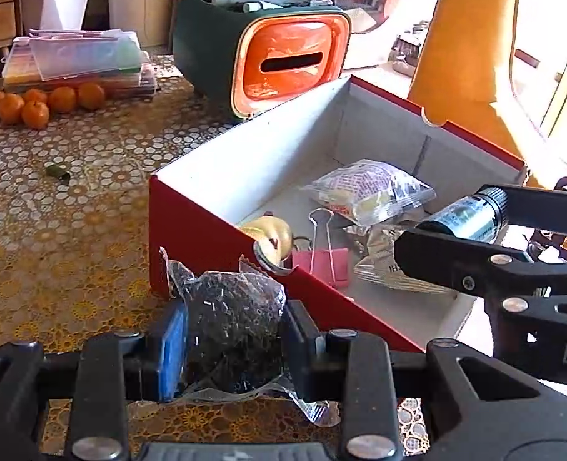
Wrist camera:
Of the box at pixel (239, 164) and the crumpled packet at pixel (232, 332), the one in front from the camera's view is the crumpled packet.
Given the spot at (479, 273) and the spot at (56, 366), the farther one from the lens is the spot at (479, 273).
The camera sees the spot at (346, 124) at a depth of 512 mm.
